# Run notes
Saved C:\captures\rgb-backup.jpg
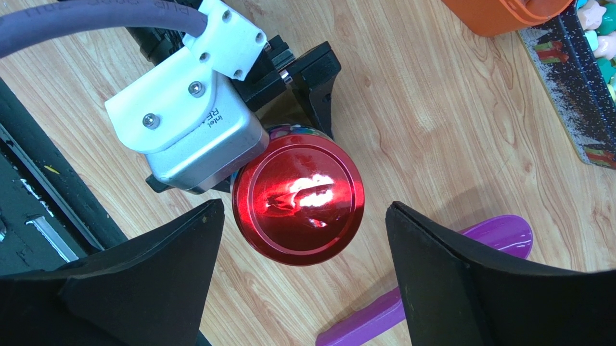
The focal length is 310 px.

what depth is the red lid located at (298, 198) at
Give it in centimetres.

14.7 centimetres

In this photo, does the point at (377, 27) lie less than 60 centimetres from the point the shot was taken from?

yes

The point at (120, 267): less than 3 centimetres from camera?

no

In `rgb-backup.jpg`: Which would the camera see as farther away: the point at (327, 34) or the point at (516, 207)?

the point at (516, 207)

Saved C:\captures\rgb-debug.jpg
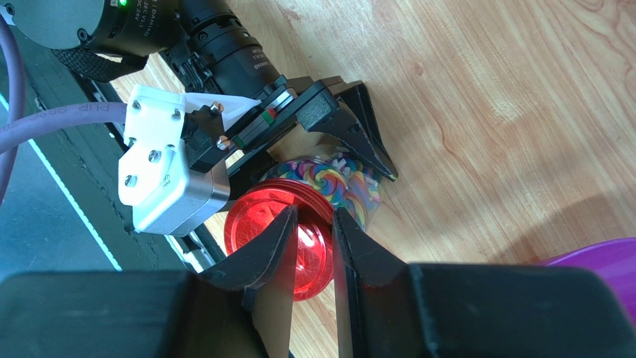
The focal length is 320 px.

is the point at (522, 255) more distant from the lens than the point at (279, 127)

yes

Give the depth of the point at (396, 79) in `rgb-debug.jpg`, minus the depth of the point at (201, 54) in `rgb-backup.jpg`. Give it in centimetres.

13.4 centimetres

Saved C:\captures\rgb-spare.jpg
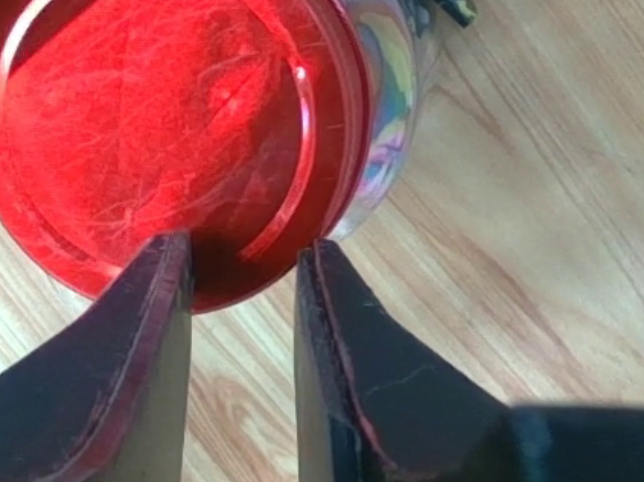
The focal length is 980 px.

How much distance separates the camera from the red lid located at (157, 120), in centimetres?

14.4 centimetres

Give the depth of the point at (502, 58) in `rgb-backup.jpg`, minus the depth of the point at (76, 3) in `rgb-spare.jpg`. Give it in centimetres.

13.2 centimetres

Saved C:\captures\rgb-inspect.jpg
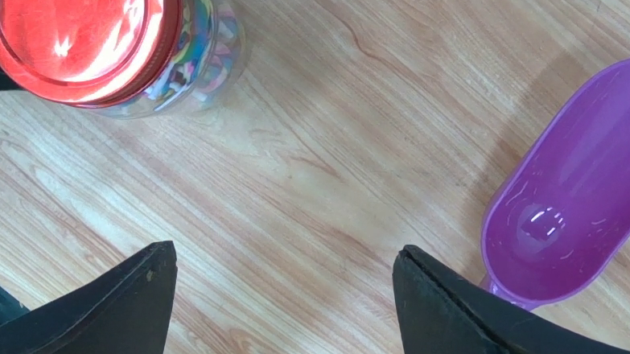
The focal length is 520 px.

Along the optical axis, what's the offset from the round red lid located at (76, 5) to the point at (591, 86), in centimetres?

9.1 centimetres

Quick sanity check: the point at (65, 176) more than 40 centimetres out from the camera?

no

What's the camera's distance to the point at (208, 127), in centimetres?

29.0 centimetres

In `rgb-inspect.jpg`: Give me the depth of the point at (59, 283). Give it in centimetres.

30.5 centimetres

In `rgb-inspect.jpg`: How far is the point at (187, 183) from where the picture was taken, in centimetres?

29.4 centimetres

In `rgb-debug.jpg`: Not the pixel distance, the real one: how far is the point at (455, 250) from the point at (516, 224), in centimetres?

4.9 centimetres

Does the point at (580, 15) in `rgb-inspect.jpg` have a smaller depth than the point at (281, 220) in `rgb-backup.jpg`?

no

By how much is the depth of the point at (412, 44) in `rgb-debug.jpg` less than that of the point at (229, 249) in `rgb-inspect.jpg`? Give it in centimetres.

6.7 centimetres

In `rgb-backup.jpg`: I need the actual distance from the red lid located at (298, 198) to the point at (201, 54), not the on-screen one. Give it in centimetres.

7.4 centimetres

